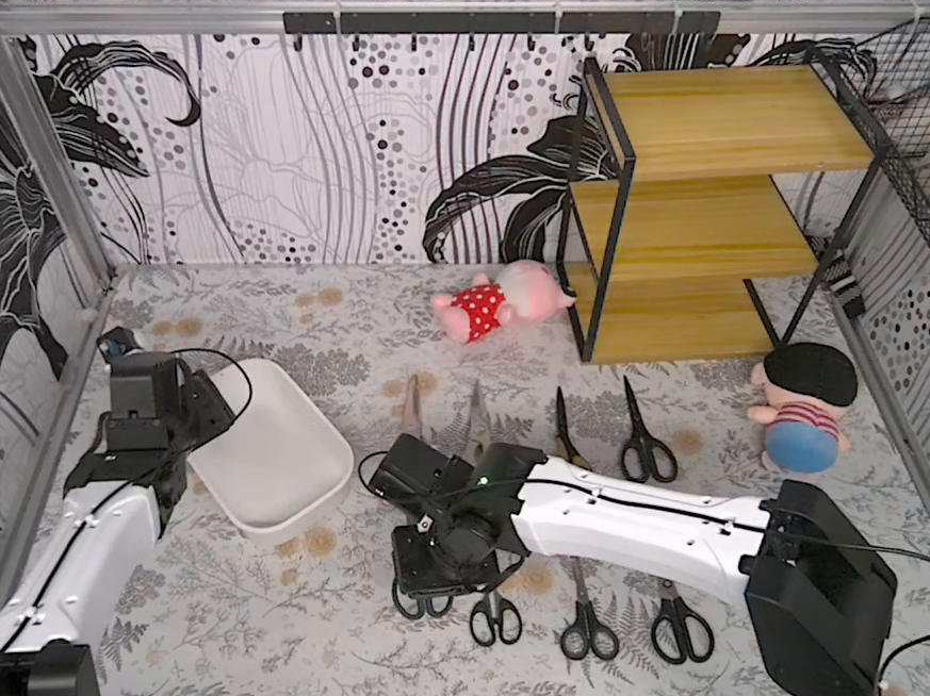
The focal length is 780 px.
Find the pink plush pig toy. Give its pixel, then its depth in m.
(526, 290), 1.118 m
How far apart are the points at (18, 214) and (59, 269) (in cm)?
13.2
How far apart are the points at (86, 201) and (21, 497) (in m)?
0.439
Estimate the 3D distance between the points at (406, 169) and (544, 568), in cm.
59.1
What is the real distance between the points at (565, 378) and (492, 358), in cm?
10.8
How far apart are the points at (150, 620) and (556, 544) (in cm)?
53.7
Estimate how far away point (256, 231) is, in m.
1.226
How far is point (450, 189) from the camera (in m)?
1.175
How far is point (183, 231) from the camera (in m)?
1.220
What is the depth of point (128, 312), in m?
1.191
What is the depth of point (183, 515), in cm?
97.3
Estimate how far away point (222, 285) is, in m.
1.224
